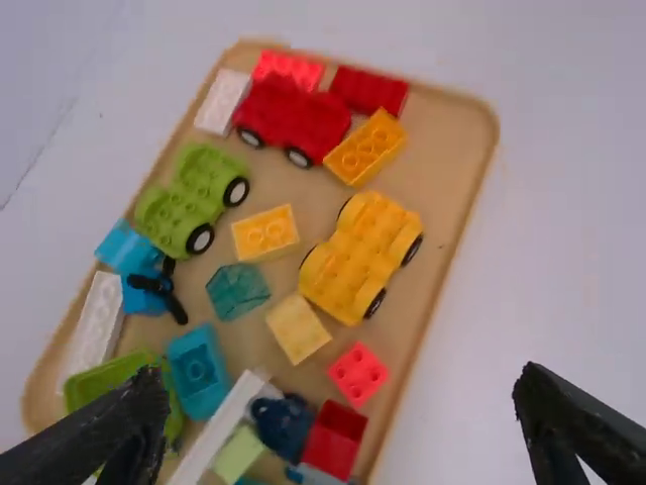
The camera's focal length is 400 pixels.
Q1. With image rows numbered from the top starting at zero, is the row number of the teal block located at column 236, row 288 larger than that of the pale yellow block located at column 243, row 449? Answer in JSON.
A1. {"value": "no"}

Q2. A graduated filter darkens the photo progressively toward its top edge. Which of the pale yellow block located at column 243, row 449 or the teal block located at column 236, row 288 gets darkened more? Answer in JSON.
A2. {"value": "the teal block"}

